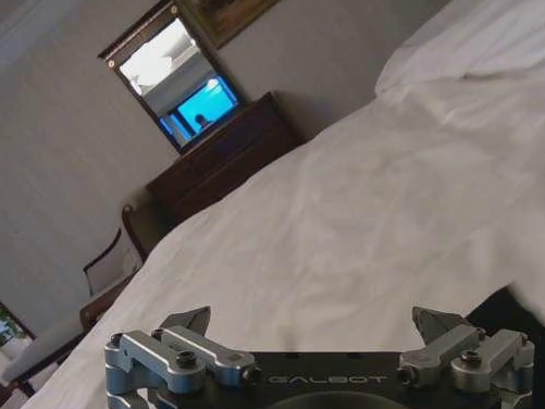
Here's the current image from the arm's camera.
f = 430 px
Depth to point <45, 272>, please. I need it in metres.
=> 4.014 m.
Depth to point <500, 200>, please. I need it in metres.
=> 0.362 m.
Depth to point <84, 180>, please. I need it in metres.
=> 3.747 m.
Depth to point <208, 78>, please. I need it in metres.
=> 3.417 m.
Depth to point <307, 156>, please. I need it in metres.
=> 1.164 m.
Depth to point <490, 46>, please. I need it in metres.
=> 0.639 m.
